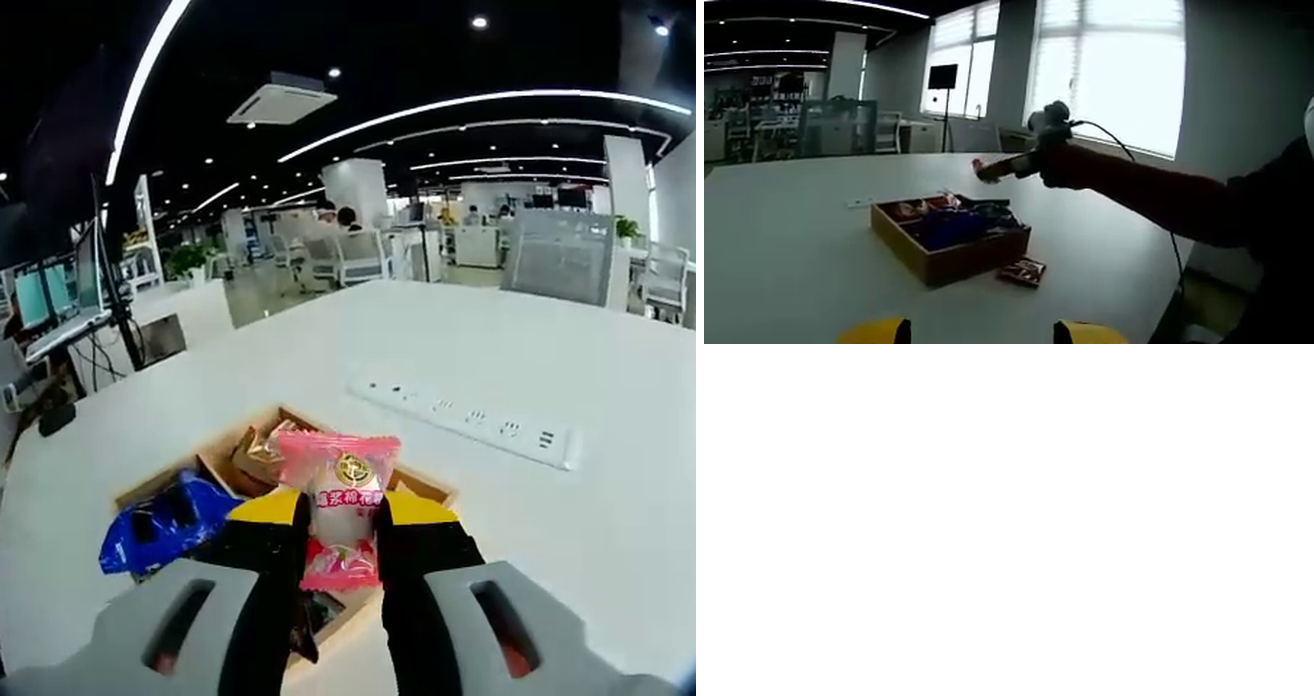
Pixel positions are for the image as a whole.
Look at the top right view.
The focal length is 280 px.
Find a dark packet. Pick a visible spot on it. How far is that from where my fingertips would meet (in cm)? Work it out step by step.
Where the fingertips would meet: at (972, 301), depth ~ 12.4 cm
Dark packet: at (1023, 271), depth ~ 39.6 cm
Forward = object depth - fingertip depth = 39.6 - 12.4 = 27.2 cm
Right of the fingertips ~ 6.8 cm
Down from the fingertips ~ 6.4 cm
Total distance = sqrt(forward**2 + right**2 + down**2) = sqrt(27.2**2 + 6.8**2 + 6.4**2) = 28.8 cm
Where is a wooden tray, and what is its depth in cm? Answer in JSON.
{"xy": [949, 239], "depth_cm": 37.5}
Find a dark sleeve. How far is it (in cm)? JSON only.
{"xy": [1162, 199], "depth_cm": 34.7}
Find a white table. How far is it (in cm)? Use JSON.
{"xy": [764, 255], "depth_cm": 32.3}
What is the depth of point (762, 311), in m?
0.224
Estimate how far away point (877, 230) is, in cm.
46.7
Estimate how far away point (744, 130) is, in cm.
348.9
